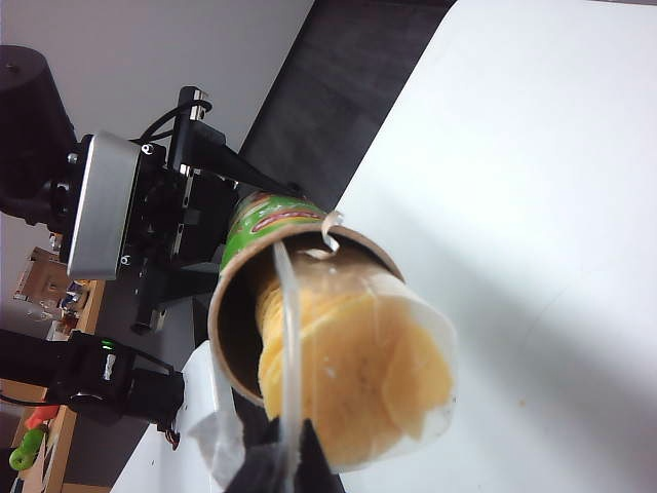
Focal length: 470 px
Query: Looking at this photo, what's the depth of the white desk at [513, 154]? Report lengths in cm. Digits only.
Result: 38.8
Query: does the point at [44, 162] sit closer to the lens than the point at [462, 249] does
Result: yes
Query: what depth is the point at [45, 308] at
Report lengths in cm. Digits only.
Result: 189.0
Query: Please tell me the depth of the point at [326, 161] as seen from the camera. Report lengths in cm. Digits only.
Result: 225.6
